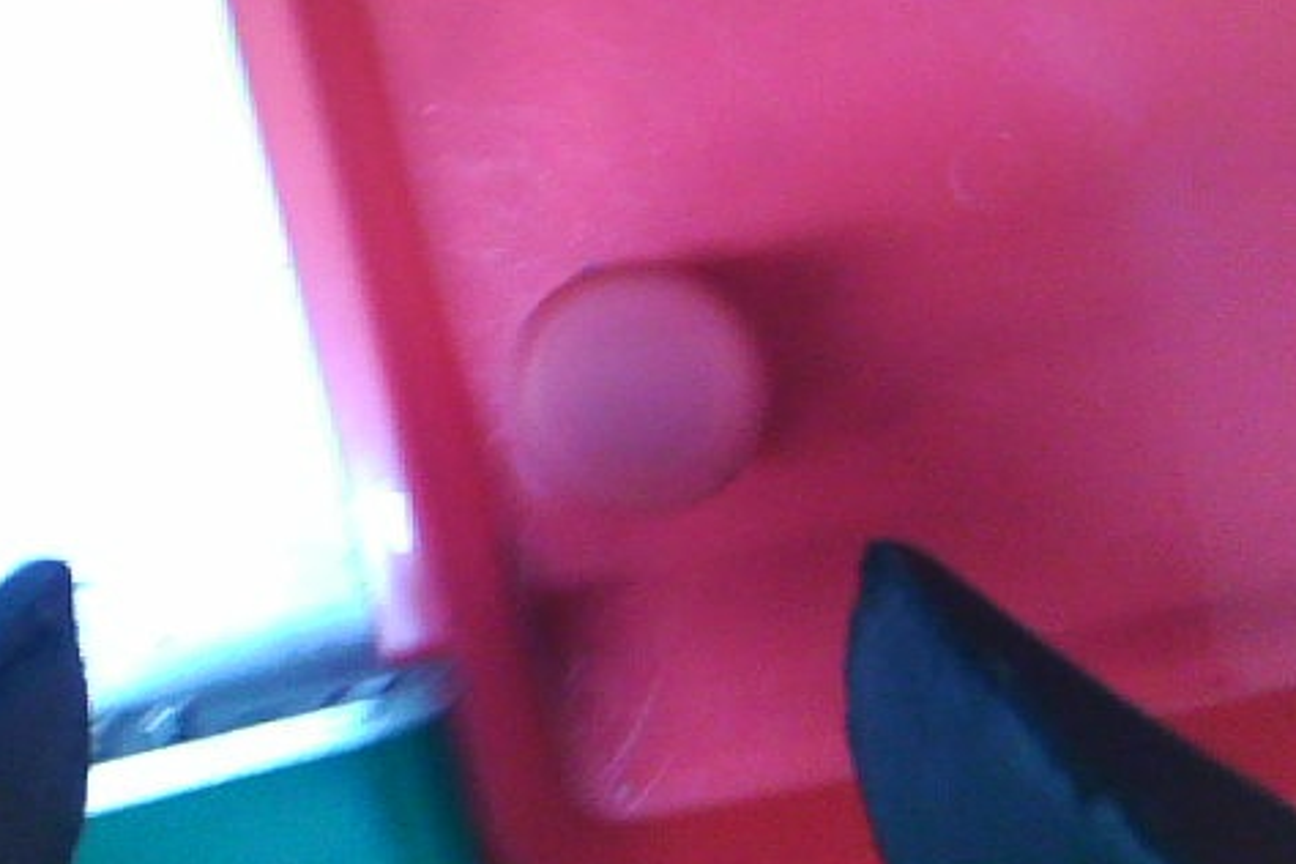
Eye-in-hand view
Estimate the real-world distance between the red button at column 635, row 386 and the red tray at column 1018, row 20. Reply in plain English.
Straight-line distance, the red button at column 635, row 386 to the red tray at column 1018, row 20: 128 mm.

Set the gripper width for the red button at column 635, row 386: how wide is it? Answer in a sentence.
The real-world width of the red button at column 635, row 386 is close to 36 mm.

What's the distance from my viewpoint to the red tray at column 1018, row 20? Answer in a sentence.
The distance from the camera to the red tray at column 1018, row 20 is 265 mm.

